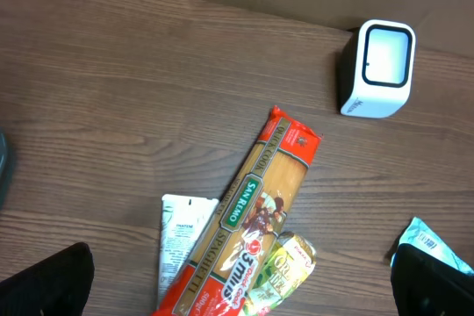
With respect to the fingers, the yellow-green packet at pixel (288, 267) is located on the right.
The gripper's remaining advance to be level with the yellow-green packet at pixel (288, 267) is 0.178 m.
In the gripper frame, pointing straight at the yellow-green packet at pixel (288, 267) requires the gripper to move down.
